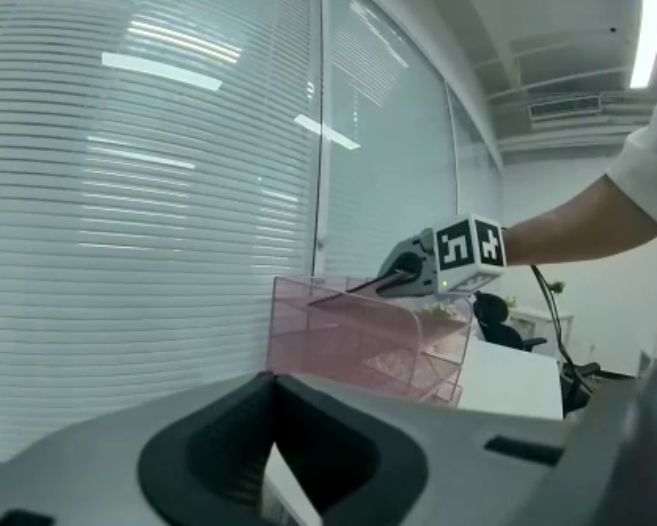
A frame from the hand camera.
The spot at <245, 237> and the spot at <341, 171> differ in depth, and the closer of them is the spot at <245, 237>.
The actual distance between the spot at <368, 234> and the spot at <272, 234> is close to 35.5 centimetres.
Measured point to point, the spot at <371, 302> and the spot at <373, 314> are 1.7 centimetres apart.
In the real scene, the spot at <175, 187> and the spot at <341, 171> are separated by 45.4 centimetres, point to point.
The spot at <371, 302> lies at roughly 31.8 centimetres from the camera.
